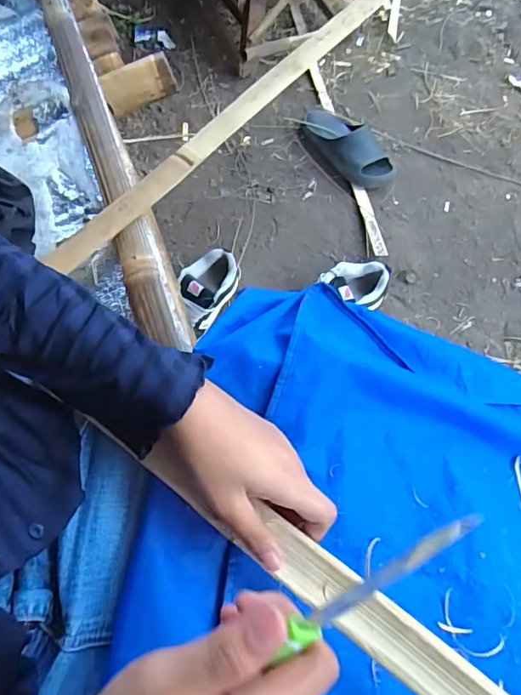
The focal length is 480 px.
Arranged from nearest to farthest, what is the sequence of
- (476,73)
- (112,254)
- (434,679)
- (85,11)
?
(434,679) → (112,254) → (85,11) → (476,73)

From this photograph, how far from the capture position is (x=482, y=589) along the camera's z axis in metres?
0.395

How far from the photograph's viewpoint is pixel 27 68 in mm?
710

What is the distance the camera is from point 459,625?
38.4 centimetres

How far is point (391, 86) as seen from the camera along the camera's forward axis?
1334 millimetres

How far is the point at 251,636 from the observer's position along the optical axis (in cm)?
21.4

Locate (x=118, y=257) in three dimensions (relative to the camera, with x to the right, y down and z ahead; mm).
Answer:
(-173, -112, 577)

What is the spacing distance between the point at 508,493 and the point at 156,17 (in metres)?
1.543

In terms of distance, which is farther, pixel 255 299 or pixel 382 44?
pixel 382 44

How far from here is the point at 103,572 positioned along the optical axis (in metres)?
0.339

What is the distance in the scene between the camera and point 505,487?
45.3cm

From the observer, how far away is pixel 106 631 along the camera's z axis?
33.4cm

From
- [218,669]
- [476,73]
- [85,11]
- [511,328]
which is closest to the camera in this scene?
[218,669]

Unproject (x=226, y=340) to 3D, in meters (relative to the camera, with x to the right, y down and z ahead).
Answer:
(-0.027, -0.008, 0.382)

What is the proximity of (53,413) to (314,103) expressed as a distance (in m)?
1.241

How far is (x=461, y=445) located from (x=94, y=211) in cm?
50.3

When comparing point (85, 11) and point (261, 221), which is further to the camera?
point (261, 221)

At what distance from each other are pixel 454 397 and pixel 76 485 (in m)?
0.314

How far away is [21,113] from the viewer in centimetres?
67.8

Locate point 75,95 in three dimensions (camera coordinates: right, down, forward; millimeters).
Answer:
(-268, -365, 661)

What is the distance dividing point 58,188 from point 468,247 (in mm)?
952

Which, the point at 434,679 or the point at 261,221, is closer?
the point at 434,679

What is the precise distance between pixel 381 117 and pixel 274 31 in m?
0.465
